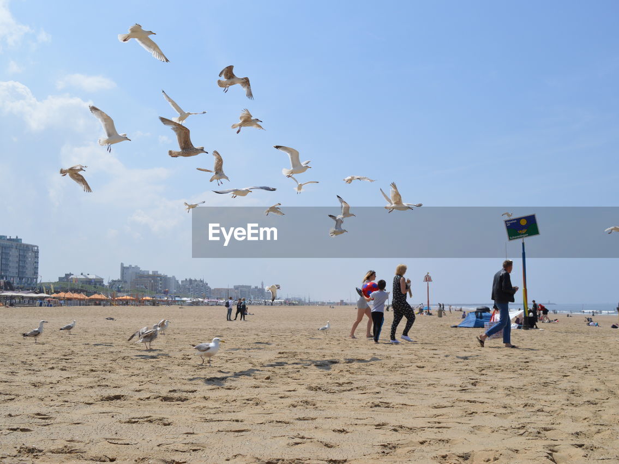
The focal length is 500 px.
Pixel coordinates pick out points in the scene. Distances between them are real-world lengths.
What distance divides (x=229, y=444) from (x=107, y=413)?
1497 mm

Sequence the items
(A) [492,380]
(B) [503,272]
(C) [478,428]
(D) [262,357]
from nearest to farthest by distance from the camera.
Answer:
(C) [478,428]
(A) [492,380]
(D) [262,357]
(B) [503,272]

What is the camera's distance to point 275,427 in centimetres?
403

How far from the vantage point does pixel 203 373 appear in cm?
657

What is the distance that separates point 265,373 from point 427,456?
3.58 meters

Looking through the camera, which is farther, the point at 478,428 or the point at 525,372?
the point at 525,372

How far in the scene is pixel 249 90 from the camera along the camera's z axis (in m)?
12.2

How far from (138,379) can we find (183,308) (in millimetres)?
63119

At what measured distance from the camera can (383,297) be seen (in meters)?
10.7

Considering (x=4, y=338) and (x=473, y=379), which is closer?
(x=473, y=379)

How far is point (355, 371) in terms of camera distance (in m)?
6.81

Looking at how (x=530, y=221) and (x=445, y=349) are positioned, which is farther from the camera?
(x=530, y=221)

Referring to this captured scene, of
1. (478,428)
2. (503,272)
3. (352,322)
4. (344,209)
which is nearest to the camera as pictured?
(478,428)

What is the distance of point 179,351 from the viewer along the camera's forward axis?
9205 mm

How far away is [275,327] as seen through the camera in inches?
719

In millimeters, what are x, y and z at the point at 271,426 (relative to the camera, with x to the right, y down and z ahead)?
(-315, 1598, 4067)

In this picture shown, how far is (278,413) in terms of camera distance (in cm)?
450

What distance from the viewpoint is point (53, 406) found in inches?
183

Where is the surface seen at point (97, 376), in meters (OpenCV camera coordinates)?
(-2.71, 1.85, 6.25)

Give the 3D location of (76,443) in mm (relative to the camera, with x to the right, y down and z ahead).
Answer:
(-1695, 1532, 3551)

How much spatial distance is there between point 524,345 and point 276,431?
27.9ft

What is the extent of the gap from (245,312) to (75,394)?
22228mm

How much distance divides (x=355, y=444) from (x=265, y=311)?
54.5 meters
